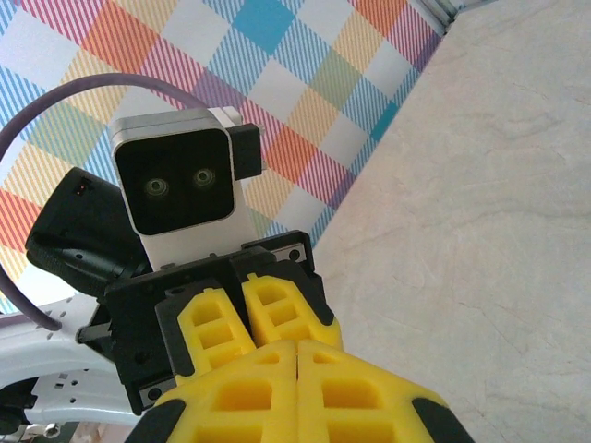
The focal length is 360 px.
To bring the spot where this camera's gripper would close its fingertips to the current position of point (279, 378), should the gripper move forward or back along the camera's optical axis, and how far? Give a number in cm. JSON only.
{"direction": "back", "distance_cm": 2.2}

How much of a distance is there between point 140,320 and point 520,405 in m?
0.33

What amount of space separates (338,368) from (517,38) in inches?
25.15

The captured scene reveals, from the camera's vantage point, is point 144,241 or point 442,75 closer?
point 144,241

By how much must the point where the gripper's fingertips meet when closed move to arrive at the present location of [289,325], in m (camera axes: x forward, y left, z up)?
(0.030, 0.002, 0.000)

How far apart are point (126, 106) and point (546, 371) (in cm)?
66.6

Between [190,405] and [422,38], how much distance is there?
882 mm

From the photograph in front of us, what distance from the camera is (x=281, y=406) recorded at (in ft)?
0.20

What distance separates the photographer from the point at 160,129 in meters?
0.13

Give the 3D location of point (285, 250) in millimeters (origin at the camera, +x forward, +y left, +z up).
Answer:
(187, 3, -14)

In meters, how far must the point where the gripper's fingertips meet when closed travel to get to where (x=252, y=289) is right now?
0.05

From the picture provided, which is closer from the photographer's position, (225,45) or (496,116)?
(496,116)

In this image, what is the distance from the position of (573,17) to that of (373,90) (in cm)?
35.5

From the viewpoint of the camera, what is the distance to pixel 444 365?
38.6cm

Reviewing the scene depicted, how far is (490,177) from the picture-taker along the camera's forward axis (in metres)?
0.45

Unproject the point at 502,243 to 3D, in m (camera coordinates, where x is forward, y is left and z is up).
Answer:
(0.398, -0.234, -0.023)

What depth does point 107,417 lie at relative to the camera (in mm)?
385

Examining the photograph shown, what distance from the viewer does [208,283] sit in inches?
5.80

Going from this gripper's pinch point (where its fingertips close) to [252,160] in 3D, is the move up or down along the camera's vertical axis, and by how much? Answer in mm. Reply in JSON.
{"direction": "up", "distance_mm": 61}

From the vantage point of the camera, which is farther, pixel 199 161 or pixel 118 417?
pixel 118 417

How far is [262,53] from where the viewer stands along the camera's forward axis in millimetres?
668

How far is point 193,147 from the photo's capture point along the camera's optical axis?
13.7 cm

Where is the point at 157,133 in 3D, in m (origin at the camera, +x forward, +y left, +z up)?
(0.131, 0.048, 0.032)

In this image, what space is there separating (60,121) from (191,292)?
1.923 ft

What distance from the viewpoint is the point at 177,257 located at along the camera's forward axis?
170 millimetres

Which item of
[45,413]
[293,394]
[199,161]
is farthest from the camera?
[45,413]

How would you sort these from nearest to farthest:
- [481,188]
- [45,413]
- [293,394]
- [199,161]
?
[293,394], [199,161], [45,413], [481,188]
